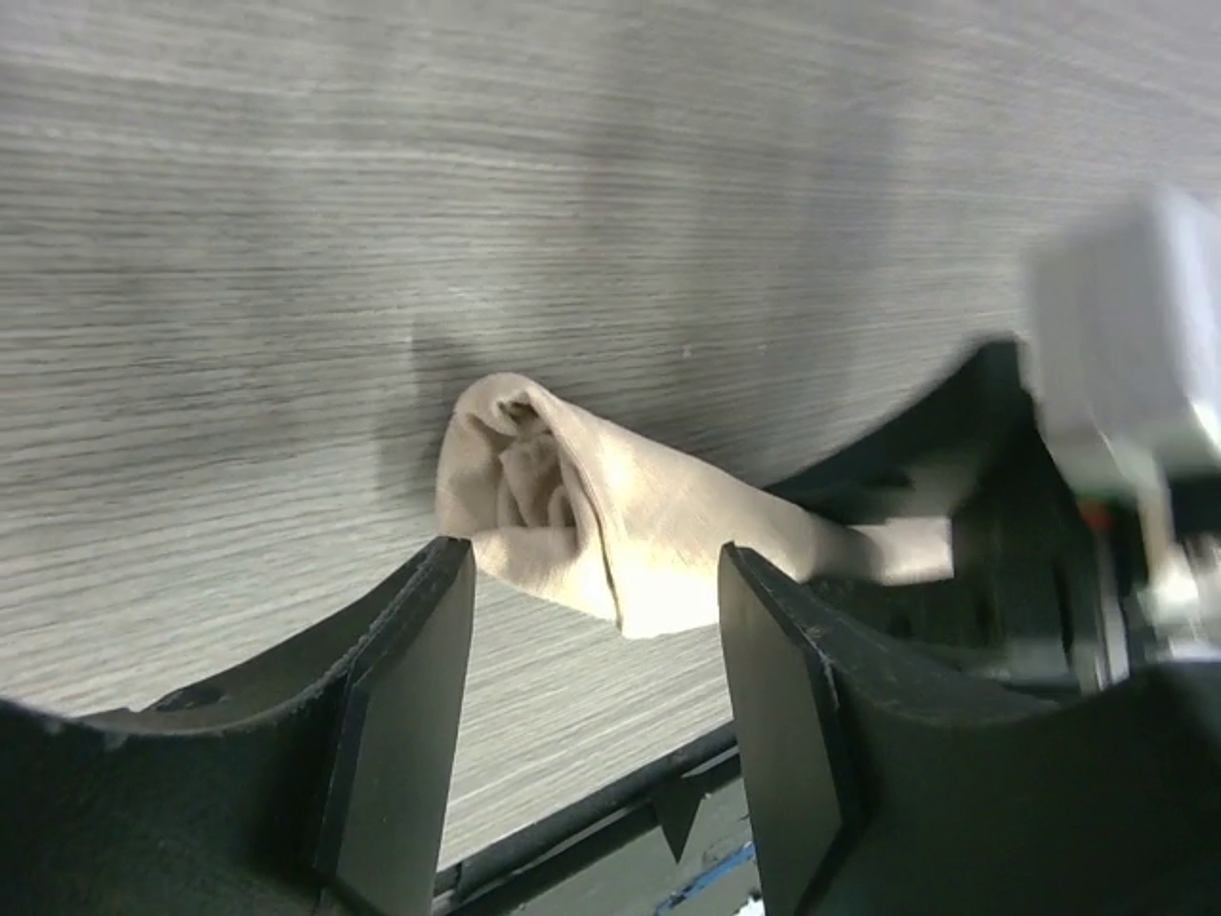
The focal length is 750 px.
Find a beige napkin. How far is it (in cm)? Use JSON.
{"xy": [592, 516], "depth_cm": 17.7}
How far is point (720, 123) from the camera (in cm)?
20.6
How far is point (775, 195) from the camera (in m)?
0.229
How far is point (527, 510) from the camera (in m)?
0.189
